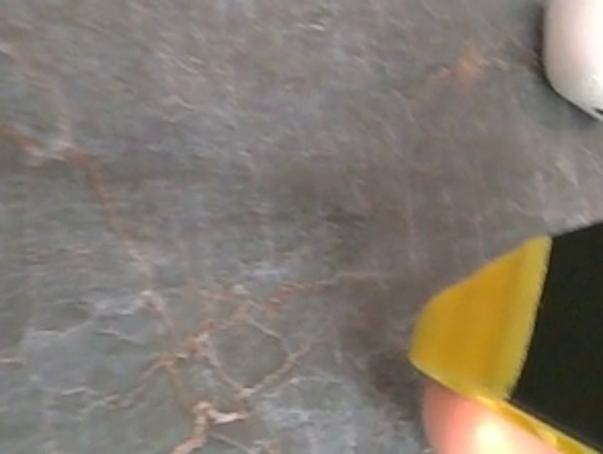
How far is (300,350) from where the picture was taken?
0.657 ft

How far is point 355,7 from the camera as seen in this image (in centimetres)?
23.1

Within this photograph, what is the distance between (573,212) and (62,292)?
213 mm

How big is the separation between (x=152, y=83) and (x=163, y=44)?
0.034 feet

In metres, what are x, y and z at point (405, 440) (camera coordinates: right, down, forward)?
(0.027, 0.057, 0.226)

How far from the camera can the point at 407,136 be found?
241 mm

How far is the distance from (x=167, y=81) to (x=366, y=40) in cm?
7.5

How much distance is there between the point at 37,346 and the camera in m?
0.15

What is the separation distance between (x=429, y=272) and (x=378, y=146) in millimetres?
40

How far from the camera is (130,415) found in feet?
0.53

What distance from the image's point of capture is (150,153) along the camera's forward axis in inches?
6.82

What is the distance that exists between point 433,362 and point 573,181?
0.15 m

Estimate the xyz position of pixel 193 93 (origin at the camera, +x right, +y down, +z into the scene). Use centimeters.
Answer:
(-2.5, -3.1, 18.4)

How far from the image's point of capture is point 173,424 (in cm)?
17.0

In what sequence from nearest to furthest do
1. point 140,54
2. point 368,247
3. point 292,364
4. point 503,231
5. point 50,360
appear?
point 50,360, point 140,54, point 292,364, point 368,247, point 503,231

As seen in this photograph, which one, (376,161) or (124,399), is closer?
(124,399)

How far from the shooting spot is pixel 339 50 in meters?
0.22

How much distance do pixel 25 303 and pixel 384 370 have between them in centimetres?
10.8

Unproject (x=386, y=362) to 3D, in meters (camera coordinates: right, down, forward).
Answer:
(0.022, 0.036, 0.224)

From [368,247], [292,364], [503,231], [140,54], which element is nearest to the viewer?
[140,54]

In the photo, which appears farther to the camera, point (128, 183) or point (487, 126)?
point (487, 126)

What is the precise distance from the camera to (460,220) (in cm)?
25.7

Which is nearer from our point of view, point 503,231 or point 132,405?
point 132,405
